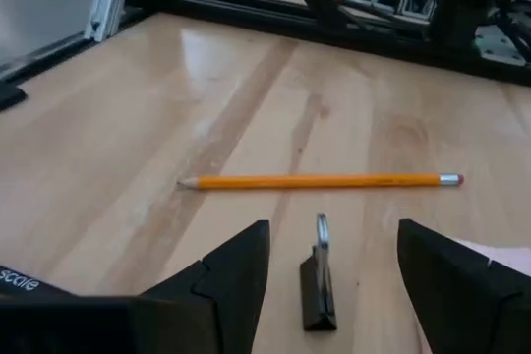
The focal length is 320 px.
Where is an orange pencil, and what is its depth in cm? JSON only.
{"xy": [320, 181], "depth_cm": 20.3}
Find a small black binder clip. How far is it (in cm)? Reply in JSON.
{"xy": [319, 280], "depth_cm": 14.5}
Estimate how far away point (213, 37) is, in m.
0.360
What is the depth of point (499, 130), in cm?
28.4
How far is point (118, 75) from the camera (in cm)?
27.6
